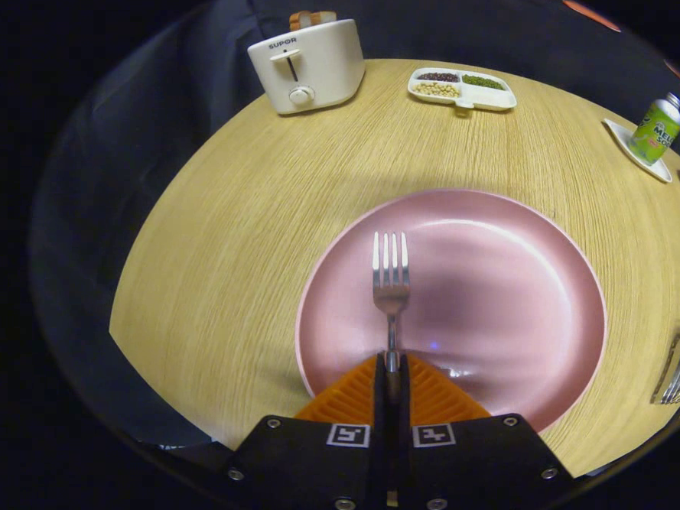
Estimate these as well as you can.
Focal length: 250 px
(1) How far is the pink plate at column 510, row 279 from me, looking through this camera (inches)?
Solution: 5.9 inches.
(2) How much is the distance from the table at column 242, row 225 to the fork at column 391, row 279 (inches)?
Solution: Best guess: 6.8 inches.
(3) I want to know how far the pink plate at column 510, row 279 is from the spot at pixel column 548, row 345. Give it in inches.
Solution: The distance is about 2.6 inches.
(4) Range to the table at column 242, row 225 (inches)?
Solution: It's about 9.8 inches away.
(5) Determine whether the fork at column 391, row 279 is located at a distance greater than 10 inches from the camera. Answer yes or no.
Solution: no
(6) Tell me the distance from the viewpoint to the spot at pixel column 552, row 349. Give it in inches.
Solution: 4.6 inches, roughly.
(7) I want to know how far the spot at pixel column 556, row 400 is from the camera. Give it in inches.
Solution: About 3.5 inches.
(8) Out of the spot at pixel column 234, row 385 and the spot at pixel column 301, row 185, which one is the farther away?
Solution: The spot at pixel column 301, row 185 is further away.
